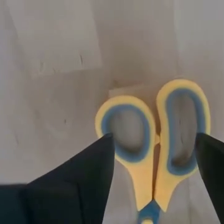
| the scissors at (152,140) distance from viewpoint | 5 inches. |
